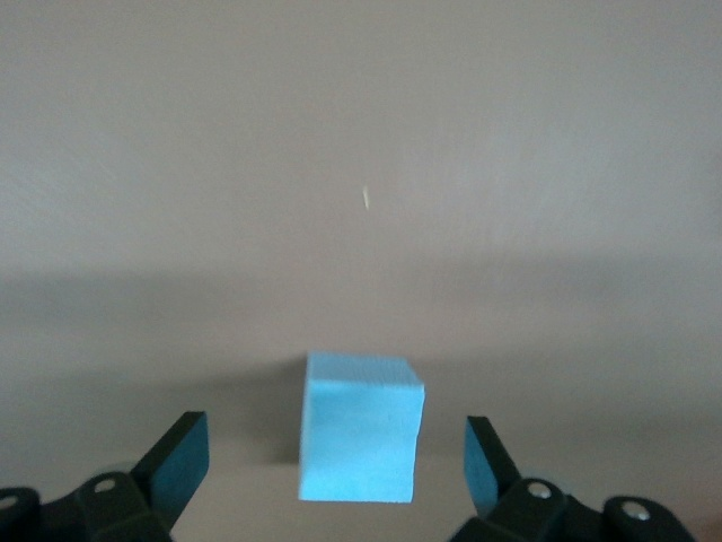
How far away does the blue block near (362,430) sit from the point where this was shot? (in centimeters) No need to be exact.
about 20 cm
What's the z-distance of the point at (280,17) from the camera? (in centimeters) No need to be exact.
about 24 cm
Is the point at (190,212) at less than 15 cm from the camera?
no
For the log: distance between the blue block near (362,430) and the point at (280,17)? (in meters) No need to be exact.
about 0.22 m
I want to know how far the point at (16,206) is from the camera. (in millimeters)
about 236 mm
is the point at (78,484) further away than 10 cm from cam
yes
